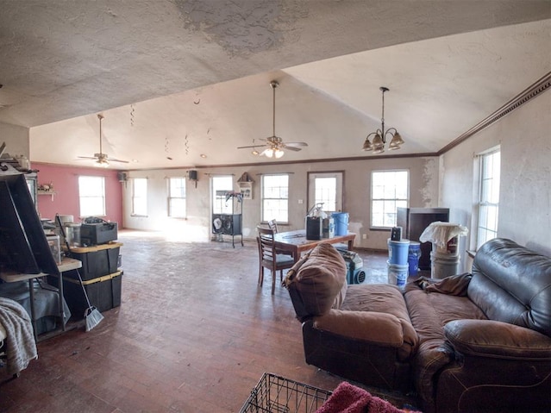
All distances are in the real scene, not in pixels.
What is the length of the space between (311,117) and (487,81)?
3288mm

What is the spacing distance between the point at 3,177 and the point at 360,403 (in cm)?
290

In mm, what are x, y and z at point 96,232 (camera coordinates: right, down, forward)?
(-2006, 289, 3006)

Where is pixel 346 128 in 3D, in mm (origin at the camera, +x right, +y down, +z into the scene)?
(1464, -1609, 5581)

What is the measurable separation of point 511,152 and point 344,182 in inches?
159

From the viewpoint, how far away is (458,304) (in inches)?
89.5

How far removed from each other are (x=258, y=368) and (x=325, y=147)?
202 inches

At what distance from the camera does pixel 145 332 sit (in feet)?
8.83

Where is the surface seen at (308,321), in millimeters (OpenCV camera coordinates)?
(238, 836, 1963)

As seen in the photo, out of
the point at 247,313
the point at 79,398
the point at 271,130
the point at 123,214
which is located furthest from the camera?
the point at 123,214

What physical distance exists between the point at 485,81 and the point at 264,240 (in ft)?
9.67

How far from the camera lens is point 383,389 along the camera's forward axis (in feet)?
6.13

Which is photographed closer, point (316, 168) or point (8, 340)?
point (8, 340)

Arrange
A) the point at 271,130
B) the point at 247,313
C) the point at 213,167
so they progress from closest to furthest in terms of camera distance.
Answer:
the point at 247,313
the point at 271,130
the point at 213,167

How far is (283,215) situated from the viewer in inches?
293

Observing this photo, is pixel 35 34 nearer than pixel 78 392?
Yes

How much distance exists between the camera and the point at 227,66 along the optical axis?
191 cm

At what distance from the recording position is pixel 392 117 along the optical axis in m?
4.48

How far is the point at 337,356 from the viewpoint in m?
1.88

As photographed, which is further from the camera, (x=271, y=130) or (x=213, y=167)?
(x=213, y=167)

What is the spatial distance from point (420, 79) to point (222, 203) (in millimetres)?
6465

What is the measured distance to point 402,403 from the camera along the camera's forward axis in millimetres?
1733

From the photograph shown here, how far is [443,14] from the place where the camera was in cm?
132
